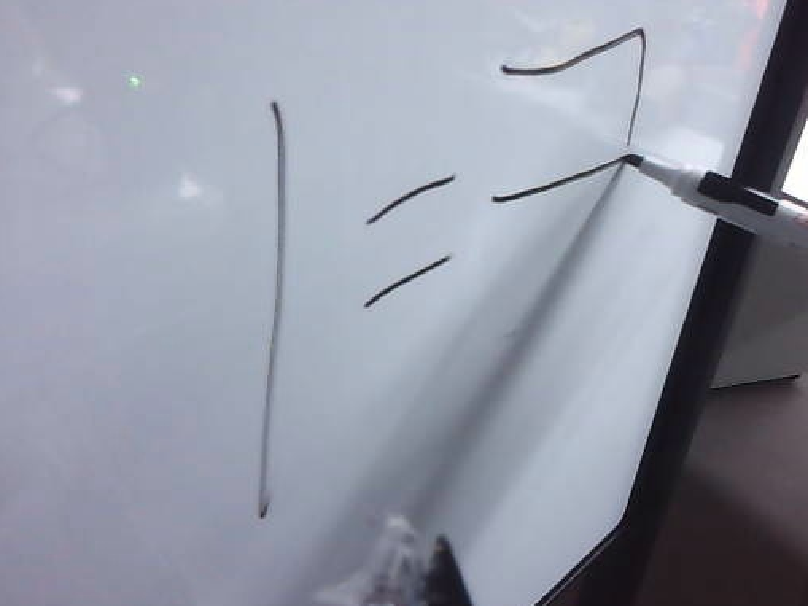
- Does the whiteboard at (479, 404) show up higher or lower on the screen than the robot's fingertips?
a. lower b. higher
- b
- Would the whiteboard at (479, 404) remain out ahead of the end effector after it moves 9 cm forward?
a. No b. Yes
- b
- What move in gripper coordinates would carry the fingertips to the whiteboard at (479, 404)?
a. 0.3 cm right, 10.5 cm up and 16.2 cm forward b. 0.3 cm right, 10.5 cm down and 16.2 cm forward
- b
